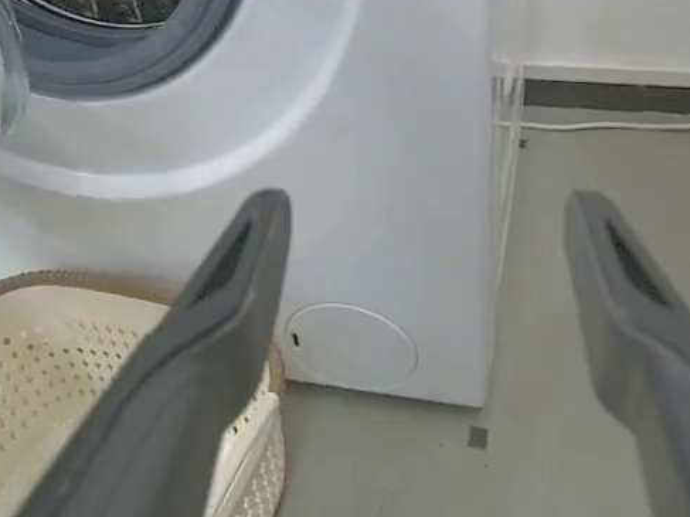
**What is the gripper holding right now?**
Nothing; its jaws are open.

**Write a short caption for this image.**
Open gripper in front of a white laundry machine and basket

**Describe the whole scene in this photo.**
A white front-loading laundry machine stands on a grey floor, with part of its round door visible at the upper left. A cream perforated basket with a tan rim sits in front of it at the lower left. Two grey gripper fingers reach into view, and a white cable runs along the floor near the wall.

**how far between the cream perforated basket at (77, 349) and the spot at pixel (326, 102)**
roughly 37 cm

